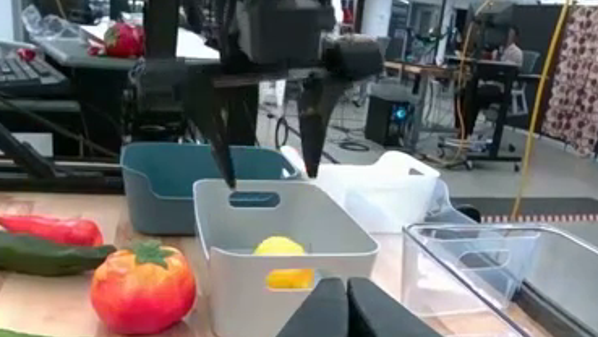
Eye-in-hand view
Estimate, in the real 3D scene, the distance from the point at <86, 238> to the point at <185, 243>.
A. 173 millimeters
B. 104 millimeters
B
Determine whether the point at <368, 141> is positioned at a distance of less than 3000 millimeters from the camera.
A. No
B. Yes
A
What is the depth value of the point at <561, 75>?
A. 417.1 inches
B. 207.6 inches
B
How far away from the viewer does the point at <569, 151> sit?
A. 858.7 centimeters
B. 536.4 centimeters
B
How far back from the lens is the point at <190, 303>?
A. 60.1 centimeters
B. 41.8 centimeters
B
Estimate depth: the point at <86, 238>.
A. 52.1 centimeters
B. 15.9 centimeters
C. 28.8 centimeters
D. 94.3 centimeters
A
